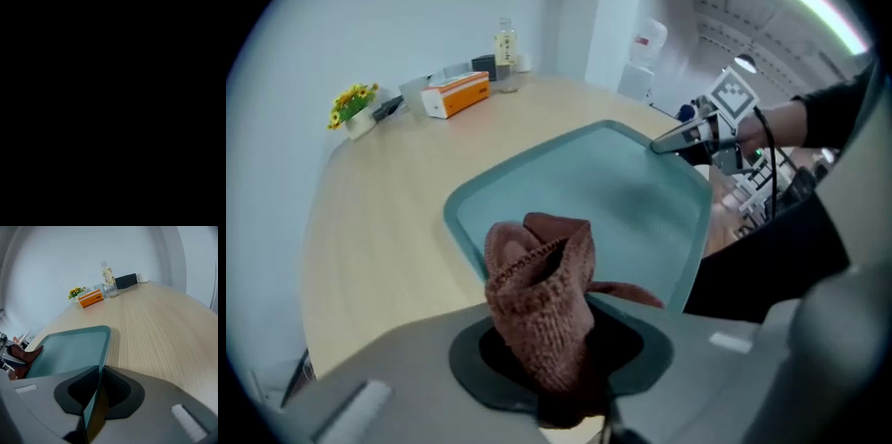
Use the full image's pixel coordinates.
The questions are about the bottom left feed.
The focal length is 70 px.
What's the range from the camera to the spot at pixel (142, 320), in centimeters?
17.4 centimeters.
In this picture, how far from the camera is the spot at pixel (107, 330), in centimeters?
17.7 centimeters.
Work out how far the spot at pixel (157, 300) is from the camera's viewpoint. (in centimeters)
22.6 centimeters.
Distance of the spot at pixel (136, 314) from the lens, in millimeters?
202 millimeters.
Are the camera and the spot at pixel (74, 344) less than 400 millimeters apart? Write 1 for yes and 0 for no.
1
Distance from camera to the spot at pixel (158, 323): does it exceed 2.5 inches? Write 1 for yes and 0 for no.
1
